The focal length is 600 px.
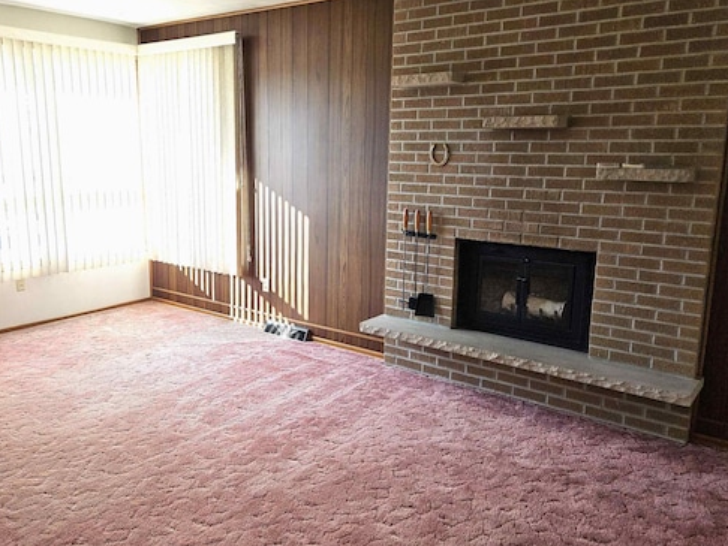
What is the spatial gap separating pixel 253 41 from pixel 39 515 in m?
3.74

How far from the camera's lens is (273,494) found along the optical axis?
8.51ft

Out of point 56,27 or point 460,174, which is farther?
point 56,27

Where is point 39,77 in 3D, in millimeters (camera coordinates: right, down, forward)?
(-2608, -1578, 4587)

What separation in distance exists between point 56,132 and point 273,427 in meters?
3.27

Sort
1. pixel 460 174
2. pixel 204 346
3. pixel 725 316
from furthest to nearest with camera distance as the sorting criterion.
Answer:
pixel 204 346, pixel 460 174, pixel 725 316

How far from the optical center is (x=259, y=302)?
510 centimetres

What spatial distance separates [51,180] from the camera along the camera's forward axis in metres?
4.79

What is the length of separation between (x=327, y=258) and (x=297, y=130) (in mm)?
1021

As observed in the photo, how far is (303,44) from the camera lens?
4.44m

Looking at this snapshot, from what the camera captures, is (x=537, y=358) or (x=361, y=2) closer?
(x=537, y=358)

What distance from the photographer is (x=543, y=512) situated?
8.43 feet

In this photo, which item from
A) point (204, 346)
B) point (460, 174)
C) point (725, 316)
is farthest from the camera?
point (204, 346)

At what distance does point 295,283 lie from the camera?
15.8ft

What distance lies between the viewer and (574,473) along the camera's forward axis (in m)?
2.89

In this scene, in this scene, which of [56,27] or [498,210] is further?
[56,27]

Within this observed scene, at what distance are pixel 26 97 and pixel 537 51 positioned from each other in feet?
12.5

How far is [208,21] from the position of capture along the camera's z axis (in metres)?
4.96

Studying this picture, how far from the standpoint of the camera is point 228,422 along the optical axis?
128 inches

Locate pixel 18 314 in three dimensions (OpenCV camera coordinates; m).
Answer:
(-2.88, 0.35, 4.78)

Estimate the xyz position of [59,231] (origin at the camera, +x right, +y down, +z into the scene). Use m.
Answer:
(-2.59, -0.36, 4.89)

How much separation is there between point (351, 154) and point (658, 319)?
225cm

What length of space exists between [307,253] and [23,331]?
245 centimetres
